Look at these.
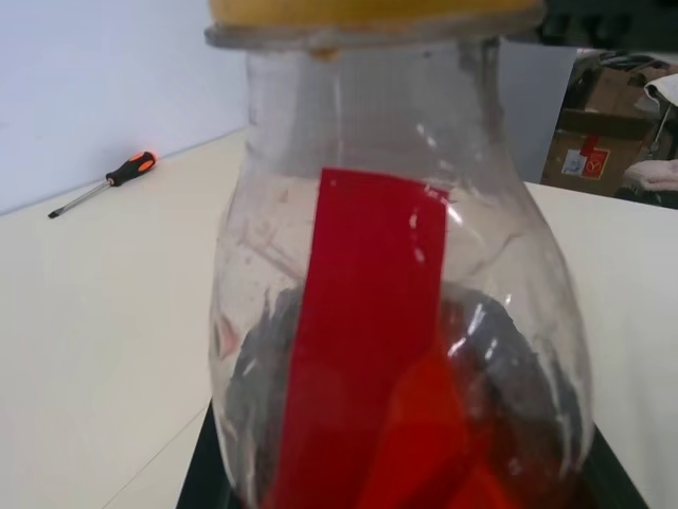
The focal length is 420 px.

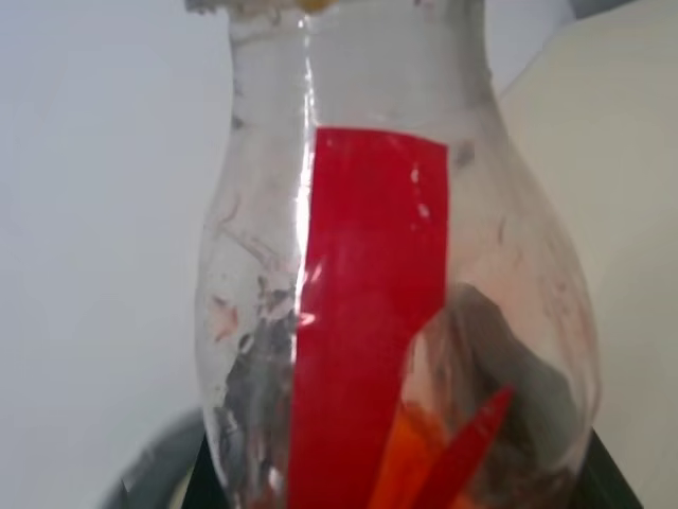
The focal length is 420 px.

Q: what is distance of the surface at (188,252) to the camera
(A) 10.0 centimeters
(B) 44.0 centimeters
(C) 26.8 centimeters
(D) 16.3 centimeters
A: (B) 44.0 centimeters
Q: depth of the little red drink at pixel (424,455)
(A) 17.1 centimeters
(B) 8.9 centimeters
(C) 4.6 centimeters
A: (C) 4.6 centimeters
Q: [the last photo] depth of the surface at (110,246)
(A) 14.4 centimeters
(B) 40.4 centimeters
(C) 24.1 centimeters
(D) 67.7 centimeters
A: (B) 40.4 centimeters
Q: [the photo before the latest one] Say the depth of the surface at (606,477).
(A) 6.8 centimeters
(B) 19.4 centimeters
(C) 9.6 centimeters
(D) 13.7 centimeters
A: (A) 6.8 centimeters
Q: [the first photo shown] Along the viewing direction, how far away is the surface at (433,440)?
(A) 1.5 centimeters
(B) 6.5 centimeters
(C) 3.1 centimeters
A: (B) 6.5 centimeters
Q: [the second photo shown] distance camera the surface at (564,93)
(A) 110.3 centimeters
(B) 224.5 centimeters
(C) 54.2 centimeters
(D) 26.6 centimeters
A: (C) 54.2 centimeters
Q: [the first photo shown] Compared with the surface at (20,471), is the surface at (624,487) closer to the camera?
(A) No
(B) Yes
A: (B) Yes
